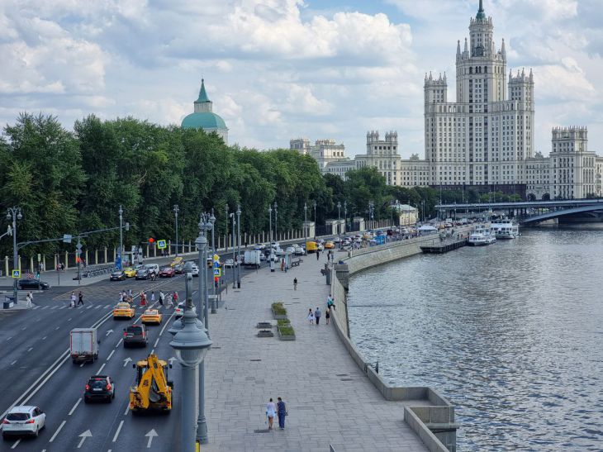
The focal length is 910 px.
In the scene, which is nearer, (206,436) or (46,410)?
(206,436)

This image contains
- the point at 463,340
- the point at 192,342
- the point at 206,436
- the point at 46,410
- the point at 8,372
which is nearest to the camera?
the point at 192,342

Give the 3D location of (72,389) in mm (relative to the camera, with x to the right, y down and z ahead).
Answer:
(-10344, 7380, 41000)

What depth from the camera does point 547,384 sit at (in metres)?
49.5

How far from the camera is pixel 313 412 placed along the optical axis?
35.7 metres

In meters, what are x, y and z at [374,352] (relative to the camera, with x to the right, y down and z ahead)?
(4.72, 8.17, 58.72)

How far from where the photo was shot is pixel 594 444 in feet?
130

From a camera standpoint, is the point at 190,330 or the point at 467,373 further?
the point at 467,373

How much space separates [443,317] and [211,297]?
22278mm

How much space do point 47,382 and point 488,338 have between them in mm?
33627

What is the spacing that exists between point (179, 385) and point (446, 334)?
2970cm

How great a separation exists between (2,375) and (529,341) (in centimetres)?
3582

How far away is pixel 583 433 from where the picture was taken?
135 ft

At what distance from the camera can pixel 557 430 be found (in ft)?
136

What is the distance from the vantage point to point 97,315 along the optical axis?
64.0 meters

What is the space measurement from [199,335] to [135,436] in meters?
16.7

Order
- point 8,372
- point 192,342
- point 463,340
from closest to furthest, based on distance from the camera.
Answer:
point 192,342
point 8,372
point 463,340

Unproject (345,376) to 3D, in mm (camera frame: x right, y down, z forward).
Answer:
(2043, 6949, 42000)

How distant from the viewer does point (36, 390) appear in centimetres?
4081

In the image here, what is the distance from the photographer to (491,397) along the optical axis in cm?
4675

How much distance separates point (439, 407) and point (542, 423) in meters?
10.6

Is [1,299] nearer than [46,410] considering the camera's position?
No

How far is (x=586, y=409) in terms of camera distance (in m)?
44.7
